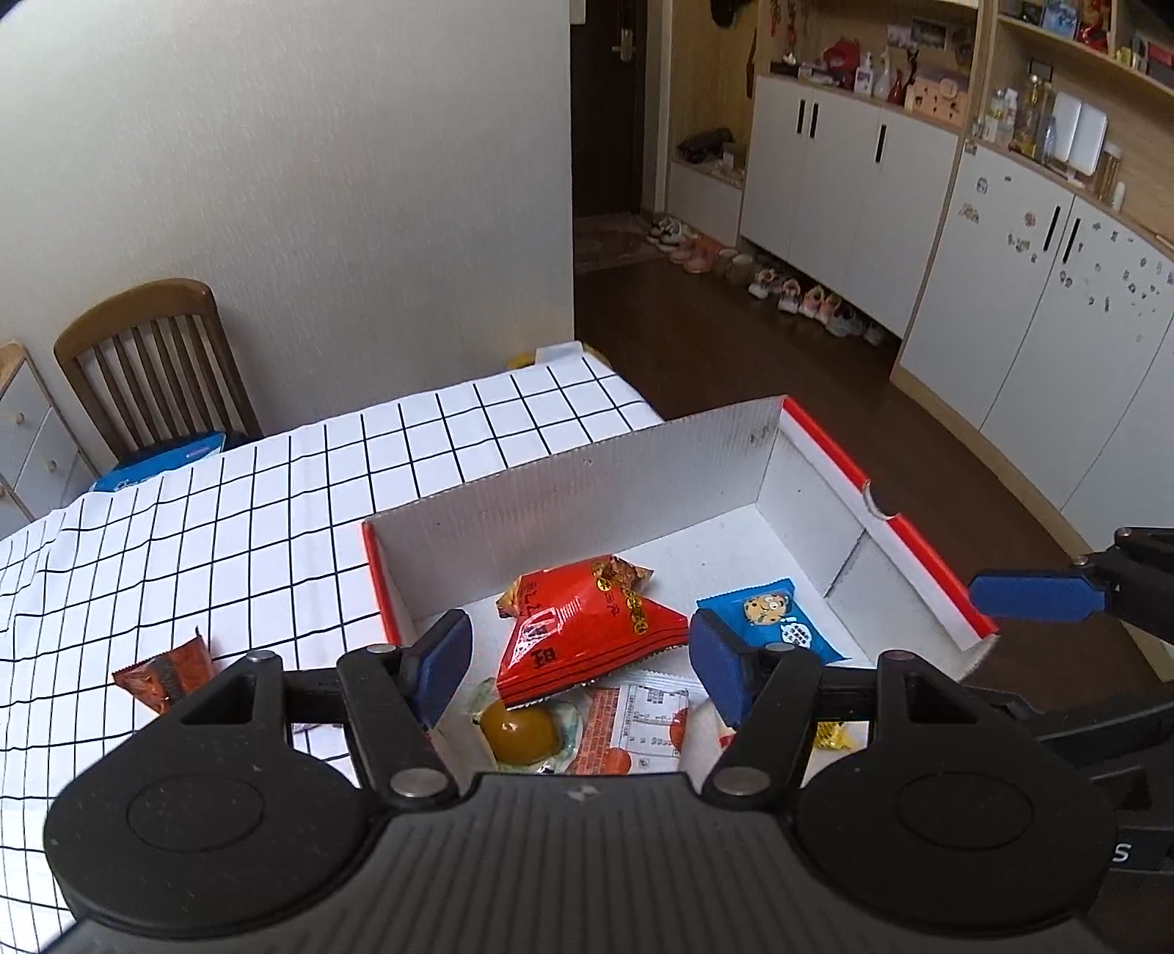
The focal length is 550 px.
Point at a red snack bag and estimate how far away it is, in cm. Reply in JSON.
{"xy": [580, 639], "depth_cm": 26.5}
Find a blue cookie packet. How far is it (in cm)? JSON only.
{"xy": [778, 617], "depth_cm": 29.1}
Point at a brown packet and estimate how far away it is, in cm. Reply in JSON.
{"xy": [169, 672], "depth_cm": 25.1}
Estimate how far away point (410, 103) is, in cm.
78.2
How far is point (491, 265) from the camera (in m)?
1.095
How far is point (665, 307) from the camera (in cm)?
204.6
